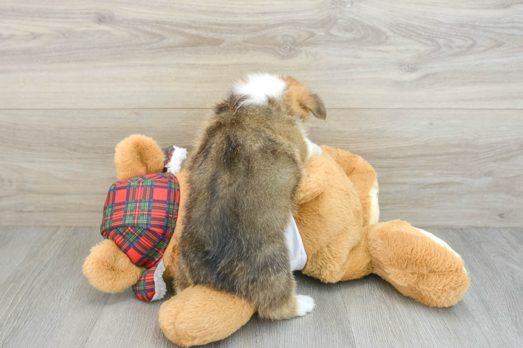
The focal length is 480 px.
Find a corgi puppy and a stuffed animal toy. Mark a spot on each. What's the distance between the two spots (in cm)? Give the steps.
Corgi puppy: pixel (248, 195), depth ≈ 51.8 cm
Stuffed animal toy: pixel (321, 239), depth ≈ 58.2 cm
Difference in the image plane ≈ 10.4 cm
Depth difference = 58.2 - 51.8 = 6.4 cm
Total distance = √(difference in the image plane² + depth difference²) = √(10.4² + 6.4²) = 12.2 cm
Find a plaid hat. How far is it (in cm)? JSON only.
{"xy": [145, 221], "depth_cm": 57.9}
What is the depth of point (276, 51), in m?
0.67
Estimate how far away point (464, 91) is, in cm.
69.2
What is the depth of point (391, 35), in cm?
66.5
